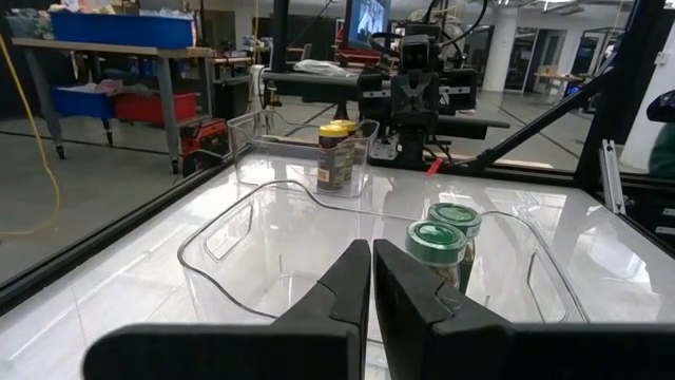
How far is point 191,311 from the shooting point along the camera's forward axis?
12.65 inches

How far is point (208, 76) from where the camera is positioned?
3.247 m

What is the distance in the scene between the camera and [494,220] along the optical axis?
0.531 m

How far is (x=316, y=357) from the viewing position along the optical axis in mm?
36

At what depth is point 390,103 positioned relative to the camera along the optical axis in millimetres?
618

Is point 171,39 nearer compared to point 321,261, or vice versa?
point 321,261

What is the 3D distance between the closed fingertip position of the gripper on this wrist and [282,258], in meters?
0.316

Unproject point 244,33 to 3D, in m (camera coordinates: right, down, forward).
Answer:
(-1.091, -1.811, 3.842)

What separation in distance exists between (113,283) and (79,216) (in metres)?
2.353

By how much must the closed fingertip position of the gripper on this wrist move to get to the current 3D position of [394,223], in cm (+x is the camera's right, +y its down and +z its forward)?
(7.0, 2.5, 39.3)

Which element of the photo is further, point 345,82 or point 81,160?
point 81,160

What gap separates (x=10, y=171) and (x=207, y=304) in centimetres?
360.0

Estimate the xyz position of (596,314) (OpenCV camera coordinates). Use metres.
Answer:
(0.262, 0.124, 0.346)

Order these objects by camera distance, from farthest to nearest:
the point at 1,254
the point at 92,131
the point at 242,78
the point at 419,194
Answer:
the point at 92,131 > the point at 242,78 > the point at 1,254 > the point at 419,194

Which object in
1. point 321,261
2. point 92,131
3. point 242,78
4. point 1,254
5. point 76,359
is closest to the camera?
point 76,359

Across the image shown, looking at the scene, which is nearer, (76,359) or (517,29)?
(76,359)

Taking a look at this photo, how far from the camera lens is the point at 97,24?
105.74 inches

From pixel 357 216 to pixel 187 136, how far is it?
117.17 inches

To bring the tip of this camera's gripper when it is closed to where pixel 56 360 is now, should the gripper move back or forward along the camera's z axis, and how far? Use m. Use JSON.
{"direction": "forward", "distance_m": 0.158}

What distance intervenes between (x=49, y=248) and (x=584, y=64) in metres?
4.977

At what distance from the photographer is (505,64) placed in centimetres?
386.0

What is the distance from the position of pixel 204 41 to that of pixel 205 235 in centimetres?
334.8

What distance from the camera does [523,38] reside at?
3744mm

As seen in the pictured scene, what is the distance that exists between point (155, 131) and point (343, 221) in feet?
13.667

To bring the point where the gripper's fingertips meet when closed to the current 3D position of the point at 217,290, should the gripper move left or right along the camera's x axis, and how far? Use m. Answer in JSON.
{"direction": "left", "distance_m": 0.137}

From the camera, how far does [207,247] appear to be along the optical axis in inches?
16.51

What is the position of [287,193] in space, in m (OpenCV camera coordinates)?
(-0.090, 0.000, 0.578)
